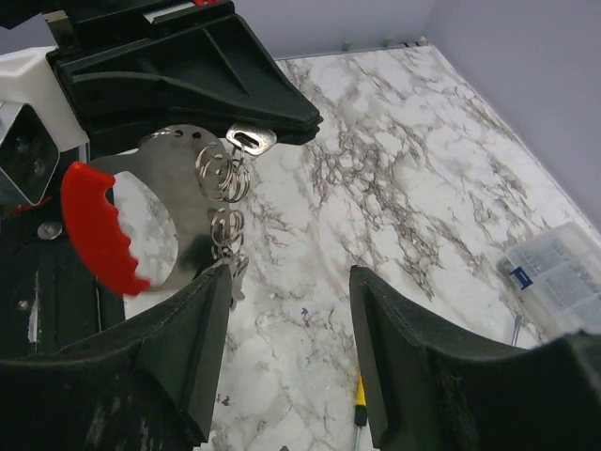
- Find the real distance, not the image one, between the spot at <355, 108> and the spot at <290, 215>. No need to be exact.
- About 280 mm.
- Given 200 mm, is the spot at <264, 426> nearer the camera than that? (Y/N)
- N.
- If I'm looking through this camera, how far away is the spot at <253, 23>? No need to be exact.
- About 729 mm.
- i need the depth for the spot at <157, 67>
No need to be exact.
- About 196 mm.
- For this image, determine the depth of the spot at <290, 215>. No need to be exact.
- About 543 mm.
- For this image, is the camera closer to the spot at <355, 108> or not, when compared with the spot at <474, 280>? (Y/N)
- N.
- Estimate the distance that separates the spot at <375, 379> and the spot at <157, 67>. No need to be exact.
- About 188 mm.
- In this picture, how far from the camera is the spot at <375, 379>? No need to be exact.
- About 98 mm.
